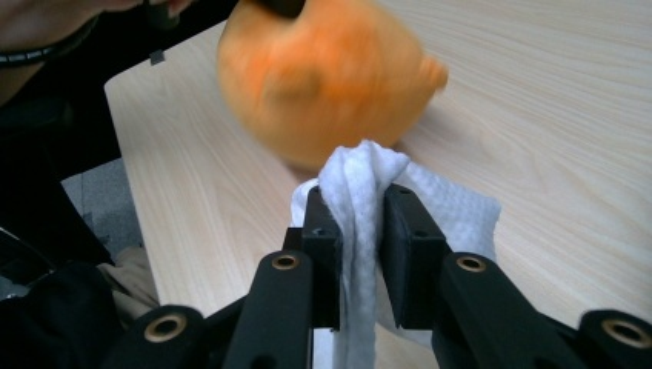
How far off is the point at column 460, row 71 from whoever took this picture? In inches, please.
11.8 inches
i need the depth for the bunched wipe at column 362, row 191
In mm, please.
86 millimetres
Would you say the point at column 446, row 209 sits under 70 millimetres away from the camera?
No
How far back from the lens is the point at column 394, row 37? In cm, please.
17.5 centimetres
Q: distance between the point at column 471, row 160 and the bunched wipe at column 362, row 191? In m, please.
0.171 metres
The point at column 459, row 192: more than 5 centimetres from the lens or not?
Yes
